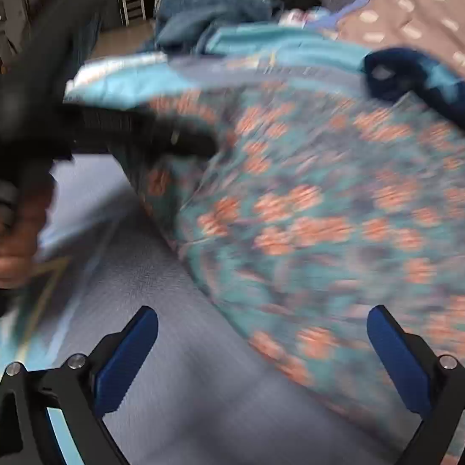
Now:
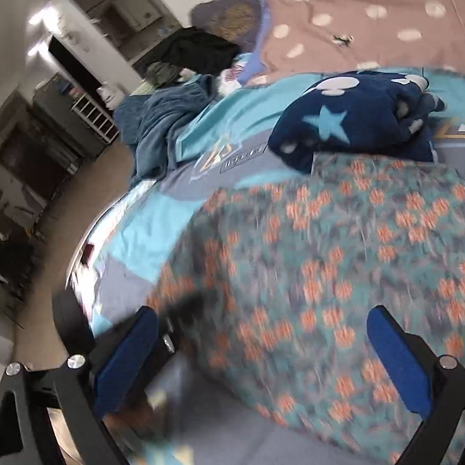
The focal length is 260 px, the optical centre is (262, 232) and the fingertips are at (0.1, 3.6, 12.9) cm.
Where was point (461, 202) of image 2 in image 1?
out of view
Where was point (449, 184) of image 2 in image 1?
out of view
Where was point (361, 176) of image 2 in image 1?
[443, 138]
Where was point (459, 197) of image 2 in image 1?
out of view
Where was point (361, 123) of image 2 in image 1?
out of view
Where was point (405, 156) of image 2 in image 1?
out of view
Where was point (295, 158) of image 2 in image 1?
[381, 87]
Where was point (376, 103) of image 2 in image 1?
out of view
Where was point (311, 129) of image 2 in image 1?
[418, 72]
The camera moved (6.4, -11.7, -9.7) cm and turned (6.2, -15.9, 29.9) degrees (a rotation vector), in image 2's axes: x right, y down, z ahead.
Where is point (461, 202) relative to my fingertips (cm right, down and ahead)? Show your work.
Same point in image 1: out of view, so can't triangulate
Estimated depth ≈ 21.1 cm
Right of the camera ≈ 20.9 cm
Down from the camera ≈ -3.1 cm
From the fingertips = (right, down, depth) - fingertips = (20.9, -3.1, 21.1) - (0.1, 3.6, 12.9) = (20.8, -6.7, 8.2) cm
If I closed now, would that point be between the fingertips? no
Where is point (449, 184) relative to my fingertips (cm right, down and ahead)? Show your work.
Same point in image 1: out of view, so can't triangulate
Estimated depth ≈ 22.3 cm
Right of the camera ≈ 20.2 cm
Down from the camera ≈ -5.2 cm
From the fingertips = (right, down, depth) - fingertips = (20.2, -5.2, 22.3) - (0.1, 3.6, 12.9) = (20.1, -8.8, 9.4) cm
If I closed now, would that point be between the fingertips? no
